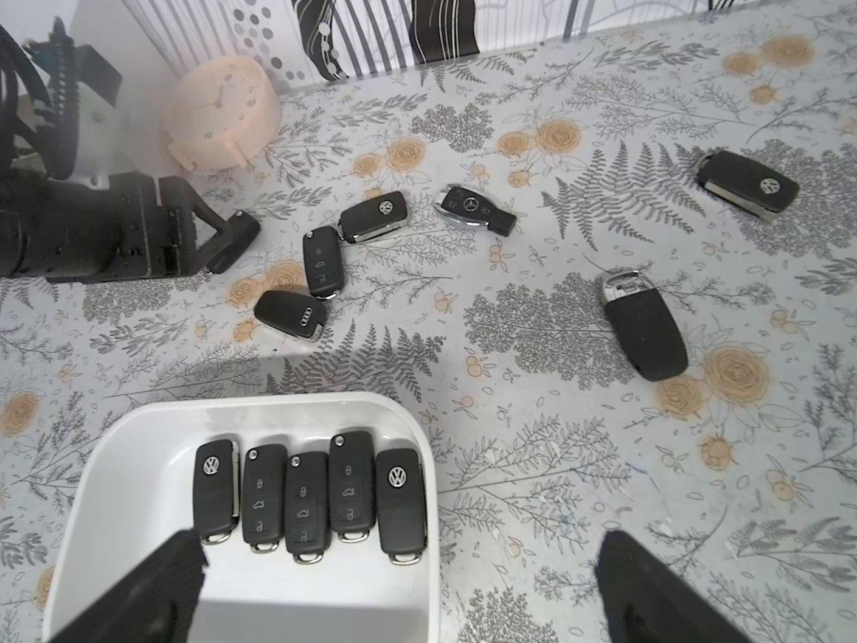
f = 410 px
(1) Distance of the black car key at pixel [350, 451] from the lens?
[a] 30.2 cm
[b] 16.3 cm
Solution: [a] 30.2 cm
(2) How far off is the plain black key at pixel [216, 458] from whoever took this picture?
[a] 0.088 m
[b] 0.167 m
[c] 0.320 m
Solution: [c] 0.320 m
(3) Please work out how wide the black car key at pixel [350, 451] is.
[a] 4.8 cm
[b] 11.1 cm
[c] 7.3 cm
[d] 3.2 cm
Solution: [d] 3.2 cm
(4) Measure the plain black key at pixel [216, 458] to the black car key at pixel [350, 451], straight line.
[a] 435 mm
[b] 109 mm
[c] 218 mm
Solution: [b] 109 mm
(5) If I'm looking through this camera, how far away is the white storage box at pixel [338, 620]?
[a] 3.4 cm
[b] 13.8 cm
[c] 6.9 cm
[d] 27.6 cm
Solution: [d] 27.6 cm
